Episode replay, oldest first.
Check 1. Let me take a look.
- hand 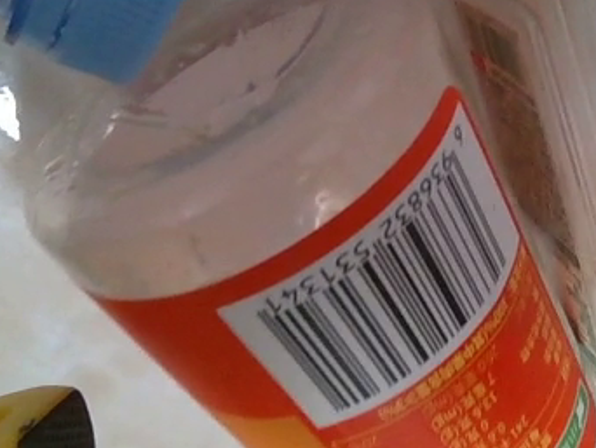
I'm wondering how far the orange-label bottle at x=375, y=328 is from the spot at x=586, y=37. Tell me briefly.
Estimated: 8.7 cm.
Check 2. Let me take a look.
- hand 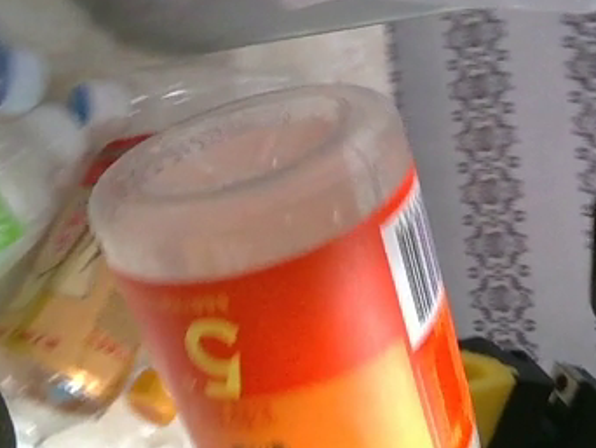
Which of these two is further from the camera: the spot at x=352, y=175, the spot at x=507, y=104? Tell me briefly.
My answer is the spot at x=507, y=104.
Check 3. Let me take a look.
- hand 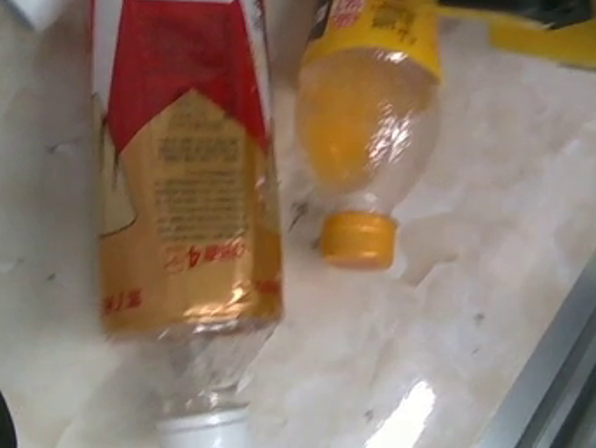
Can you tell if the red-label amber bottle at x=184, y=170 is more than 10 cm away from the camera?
Yes.
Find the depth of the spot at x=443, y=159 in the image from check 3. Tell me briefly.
Maybe 33.9 cm.
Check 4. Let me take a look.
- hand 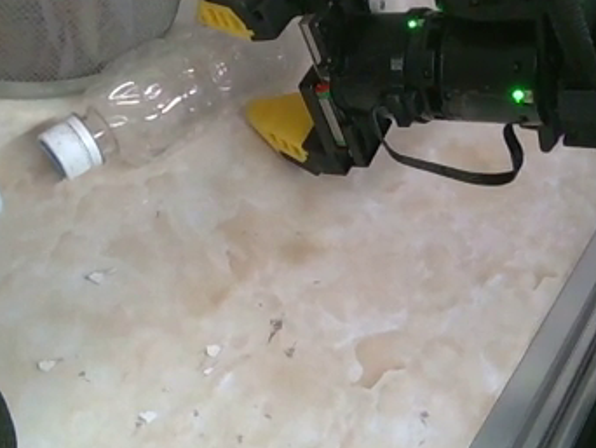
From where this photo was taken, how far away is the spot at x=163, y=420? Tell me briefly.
Its depth is about 35.0 cm.
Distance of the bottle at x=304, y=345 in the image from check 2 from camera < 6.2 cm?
No.
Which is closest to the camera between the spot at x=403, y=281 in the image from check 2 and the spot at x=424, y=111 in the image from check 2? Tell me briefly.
The spot at x=403, y=281 in the image from check 2, I think.
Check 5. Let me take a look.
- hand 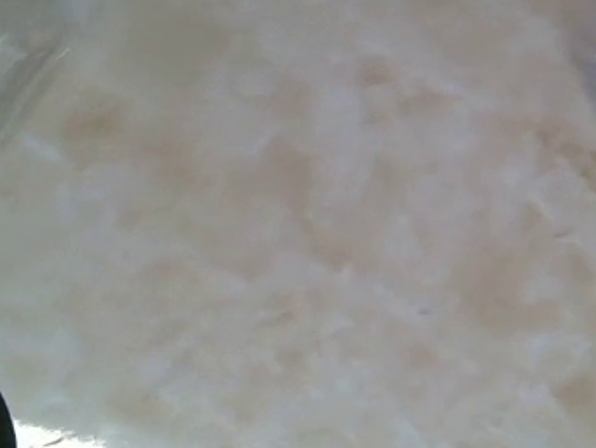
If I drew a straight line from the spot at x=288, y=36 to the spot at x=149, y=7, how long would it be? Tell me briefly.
Roughly 5.5 cm in a straight line.
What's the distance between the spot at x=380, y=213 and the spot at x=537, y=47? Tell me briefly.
11.1 cm
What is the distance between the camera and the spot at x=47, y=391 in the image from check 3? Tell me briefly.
25.9 cm from the camera.
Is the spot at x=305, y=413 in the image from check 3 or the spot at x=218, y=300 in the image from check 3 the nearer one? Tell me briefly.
It's the spot at x=218, y=300 in the image from check 3.
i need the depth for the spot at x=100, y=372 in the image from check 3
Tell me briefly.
Approximately 26.6 cm.
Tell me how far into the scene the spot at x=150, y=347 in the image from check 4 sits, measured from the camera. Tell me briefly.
That's 36.5 cm.
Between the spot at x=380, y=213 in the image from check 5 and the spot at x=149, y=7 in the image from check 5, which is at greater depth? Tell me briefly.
It's the spot at x=380, y=213 in the image from check 5.
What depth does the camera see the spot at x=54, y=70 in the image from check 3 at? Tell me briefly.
It's 28.8 cm away.
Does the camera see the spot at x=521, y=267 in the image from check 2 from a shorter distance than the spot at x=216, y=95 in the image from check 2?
No.
